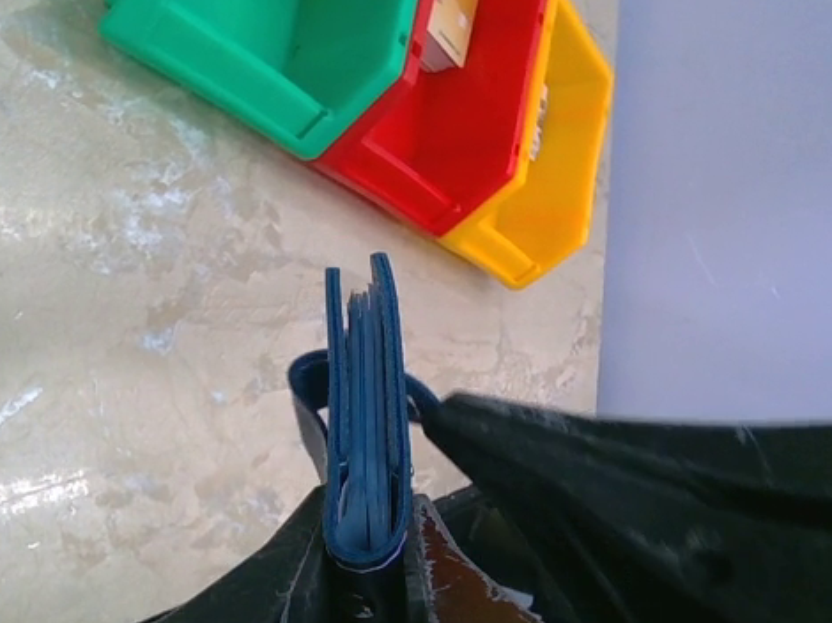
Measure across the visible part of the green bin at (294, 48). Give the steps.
Real size ≈ 12.4 cm
Edges: (135, 57), (404, 57)
Apparent size = 404 - 135 = 269 px
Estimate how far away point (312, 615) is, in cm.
8.9
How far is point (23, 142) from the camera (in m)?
0.276
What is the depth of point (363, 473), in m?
0.114
